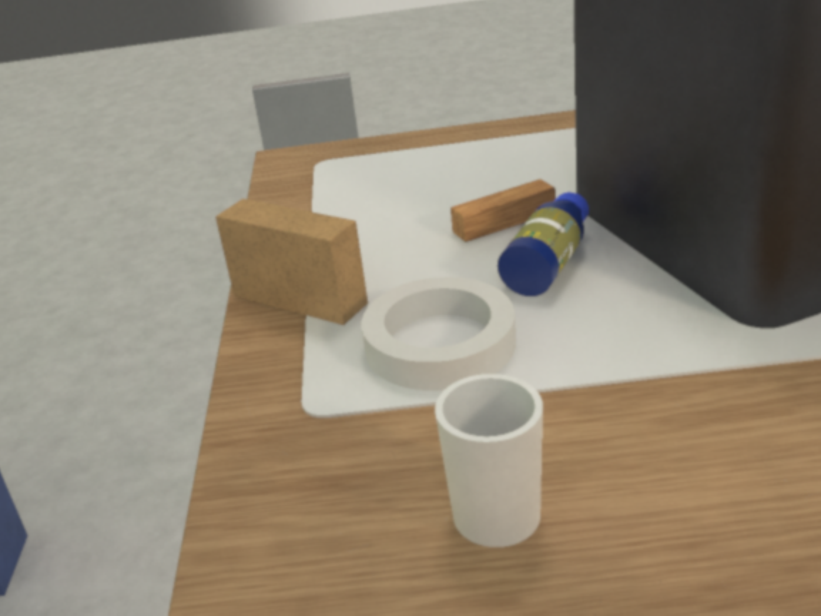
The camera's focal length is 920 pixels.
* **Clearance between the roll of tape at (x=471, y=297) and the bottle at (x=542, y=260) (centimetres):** 2.6
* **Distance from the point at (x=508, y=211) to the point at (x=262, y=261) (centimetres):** 22.1
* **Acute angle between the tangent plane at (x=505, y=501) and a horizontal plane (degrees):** 87
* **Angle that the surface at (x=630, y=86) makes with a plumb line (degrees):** 0
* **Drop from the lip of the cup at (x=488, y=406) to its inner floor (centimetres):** 6.9
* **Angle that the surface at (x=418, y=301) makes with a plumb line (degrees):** 1
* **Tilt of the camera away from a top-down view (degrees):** 58
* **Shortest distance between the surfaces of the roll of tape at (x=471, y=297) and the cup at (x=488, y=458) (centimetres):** 9.0
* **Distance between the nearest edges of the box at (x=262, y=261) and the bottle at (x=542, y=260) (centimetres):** 10.2
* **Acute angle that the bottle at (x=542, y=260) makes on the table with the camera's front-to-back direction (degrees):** 31
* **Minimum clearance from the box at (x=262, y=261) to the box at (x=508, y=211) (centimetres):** 11.7
